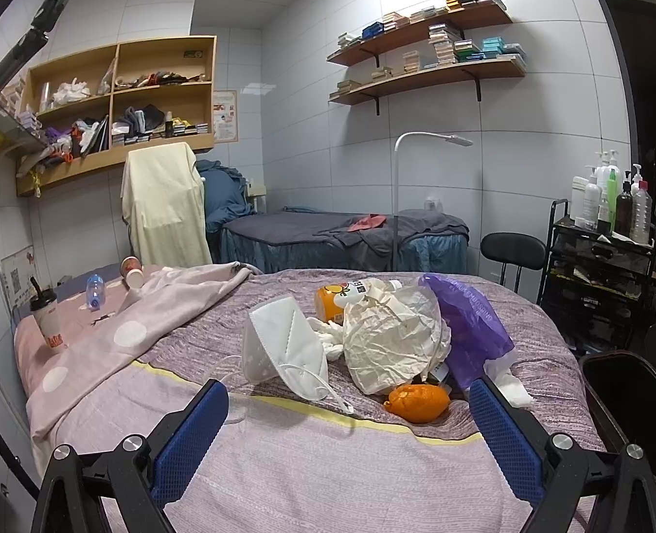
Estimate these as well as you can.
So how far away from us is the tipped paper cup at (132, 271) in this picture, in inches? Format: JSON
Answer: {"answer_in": 32.6}
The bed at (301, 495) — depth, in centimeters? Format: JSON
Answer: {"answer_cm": 17.1}
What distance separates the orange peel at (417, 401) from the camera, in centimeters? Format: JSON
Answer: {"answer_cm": 26.2}
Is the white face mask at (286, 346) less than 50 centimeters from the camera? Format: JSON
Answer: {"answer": true}
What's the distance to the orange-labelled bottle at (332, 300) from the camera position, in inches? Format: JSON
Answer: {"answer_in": 17.2}
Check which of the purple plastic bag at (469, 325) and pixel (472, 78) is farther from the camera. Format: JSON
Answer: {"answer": "pixel (472, 78)"}
